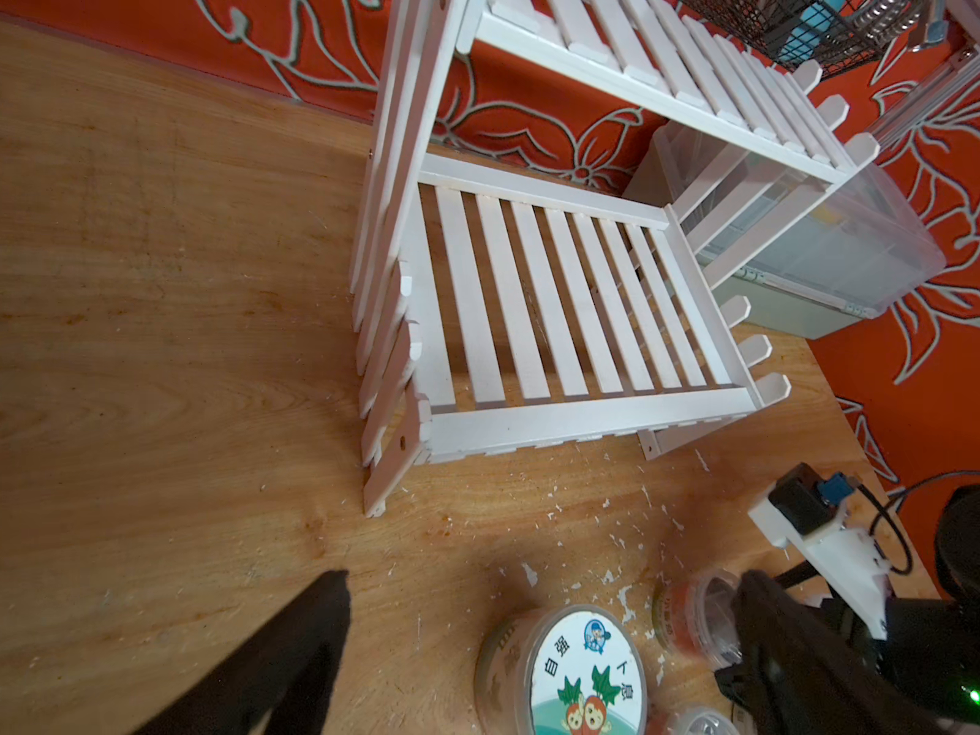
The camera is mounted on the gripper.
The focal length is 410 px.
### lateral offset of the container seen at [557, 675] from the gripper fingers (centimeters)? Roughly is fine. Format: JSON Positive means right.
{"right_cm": 1}

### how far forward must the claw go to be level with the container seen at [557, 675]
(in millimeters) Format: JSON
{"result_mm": 71}

